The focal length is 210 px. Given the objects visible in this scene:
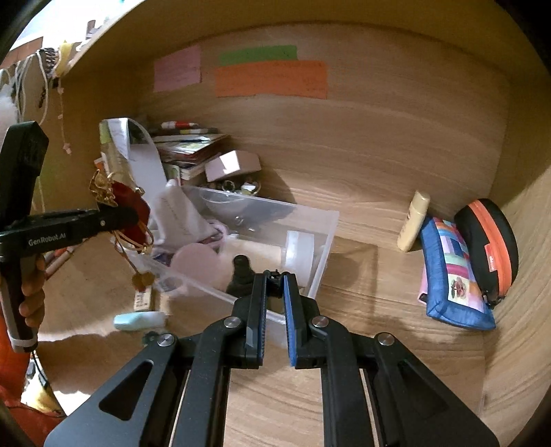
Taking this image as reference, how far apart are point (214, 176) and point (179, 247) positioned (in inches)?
5.50

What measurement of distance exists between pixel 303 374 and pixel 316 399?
0.030 m

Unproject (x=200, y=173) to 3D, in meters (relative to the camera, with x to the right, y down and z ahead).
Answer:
(-0.120, -0.094, 0.339)

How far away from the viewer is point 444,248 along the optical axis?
205 mm

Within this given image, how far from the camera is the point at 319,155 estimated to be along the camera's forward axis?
12.61 inches

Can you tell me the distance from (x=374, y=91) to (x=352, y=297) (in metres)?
0.282

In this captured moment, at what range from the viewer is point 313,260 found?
214mm

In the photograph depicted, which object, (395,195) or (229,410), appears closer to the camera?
(229,410)

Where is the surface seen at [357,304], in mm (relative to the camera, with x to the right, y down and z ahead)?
(102, 90, 228)

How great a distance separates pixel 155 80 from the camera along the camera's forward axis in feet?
1.107

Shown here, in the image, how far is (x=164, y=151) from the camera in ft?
0.988

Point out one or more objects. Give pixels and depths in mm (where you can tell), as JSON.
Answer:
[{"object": "cream tube", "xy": [413, 220], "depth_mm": 261}, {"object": "orange-black case", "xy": [489, 251]}, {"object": "blue pouch", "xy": [451, 272], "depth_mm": 176}]

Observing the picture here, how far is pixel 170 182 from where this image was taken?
278 millimetres

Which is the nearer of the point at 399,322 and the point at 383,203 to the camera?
the point at 399,322

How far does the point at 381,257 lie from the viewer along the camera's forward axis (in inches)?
11.43

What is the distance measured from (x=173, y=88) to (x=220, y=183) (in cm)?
24.9

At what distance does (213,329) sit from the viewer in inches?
2.76

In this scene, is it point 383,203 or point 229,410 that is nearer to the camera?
point 229,410
